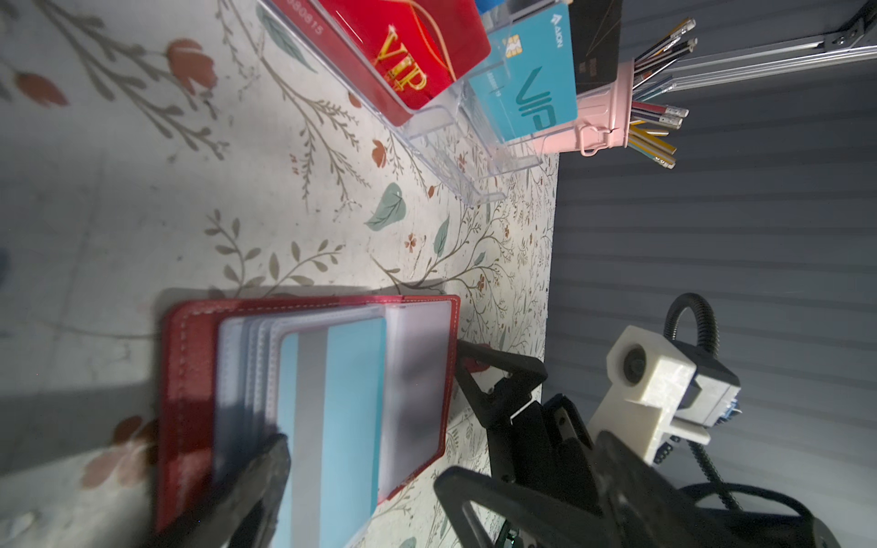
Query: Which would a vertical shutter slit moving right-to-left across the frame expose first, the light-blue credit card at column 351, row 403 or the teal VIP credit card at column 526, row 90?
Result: the teal VIP credit card
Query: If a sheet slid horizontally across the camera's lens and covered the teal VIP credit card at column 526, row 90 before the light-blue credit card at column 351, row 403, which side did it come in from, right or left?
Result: right
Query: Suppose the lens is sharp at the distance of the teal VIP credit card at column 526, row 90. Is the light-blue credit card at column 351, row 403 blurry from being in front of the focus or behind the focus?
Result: in front of the focus
